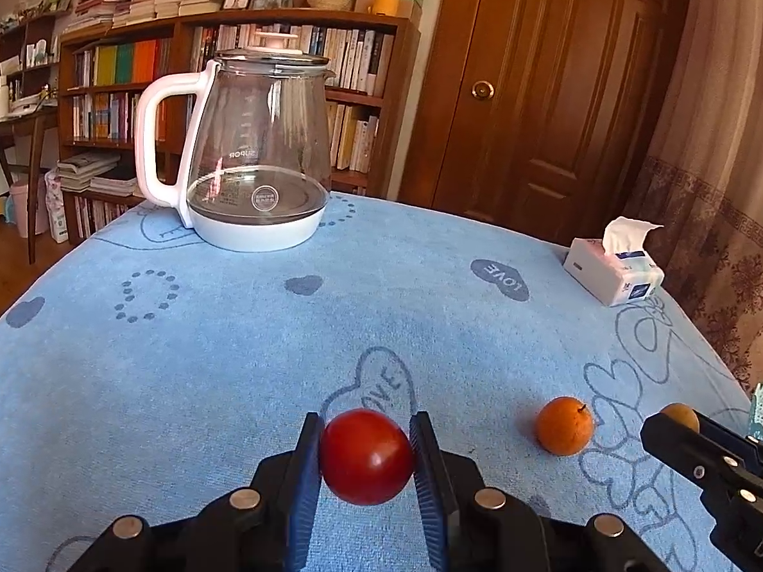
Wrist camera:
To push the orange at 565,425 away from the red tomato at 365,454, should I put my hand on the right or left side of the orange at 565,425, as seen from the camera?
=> left
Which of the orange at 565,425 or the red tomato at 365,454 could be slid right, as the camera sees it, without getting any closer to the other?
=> the orange
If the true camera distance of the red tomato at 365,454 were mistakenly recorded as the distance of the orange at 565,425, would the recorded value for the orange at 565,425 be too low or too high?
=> too low
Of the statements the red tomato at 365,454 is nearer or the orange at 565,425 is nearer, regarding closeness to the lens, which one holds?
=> the red tomato is nearer
